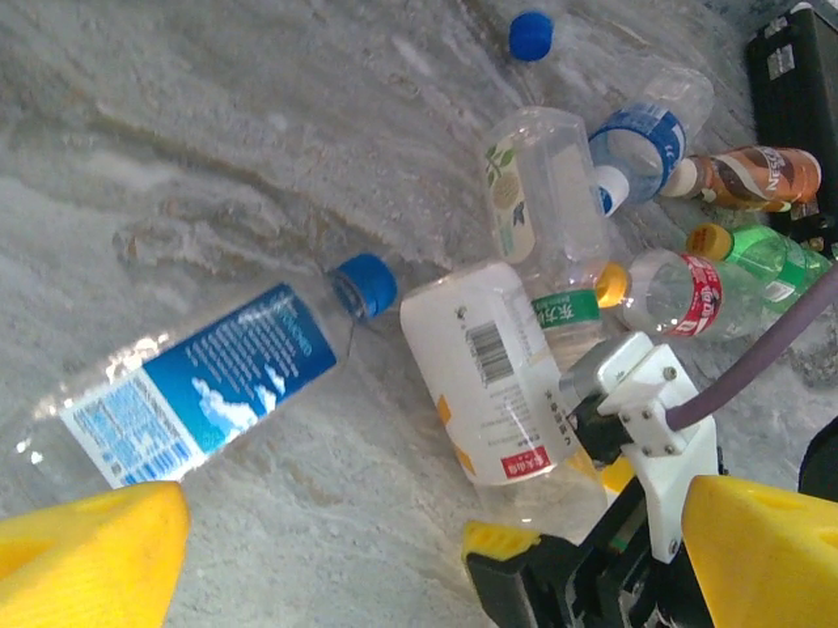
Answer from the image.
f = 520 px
Q1. Relative to where the hand is now, is the blue-labelled bottle located at (211, 385) left or right?
A1. left

Q2. how far to the white-labelled bottle located at (491, 380) from the fingertips
Use meters. Leave out the unit.
A2. 0.160

Q3. By how much should the gripper move forward to bring its tips level with the blue-labelled bottle located at (211, 385), in meters? Leave out the unit.
A3. 0.088

